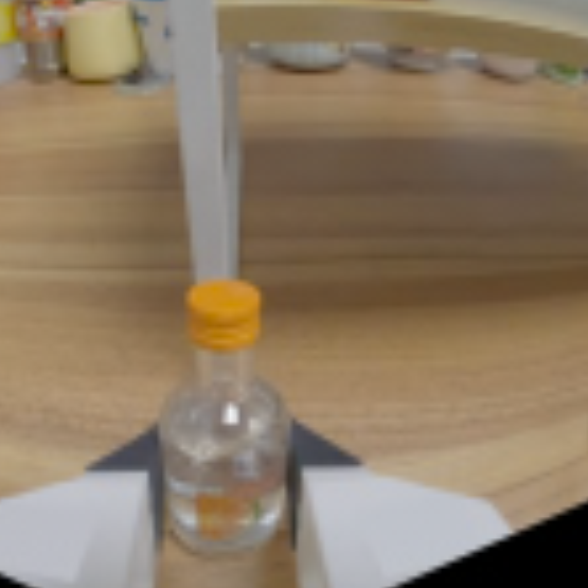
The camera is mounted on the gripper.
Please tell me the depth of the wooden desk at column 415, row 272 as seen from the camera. 26.7 cm.
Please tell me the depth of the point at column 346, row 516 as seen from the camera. 8.6 cm.
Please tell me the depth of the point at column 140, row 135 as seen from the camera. 37.1 cm.
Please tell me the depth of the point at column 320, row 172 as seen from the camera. 33.8 cm.
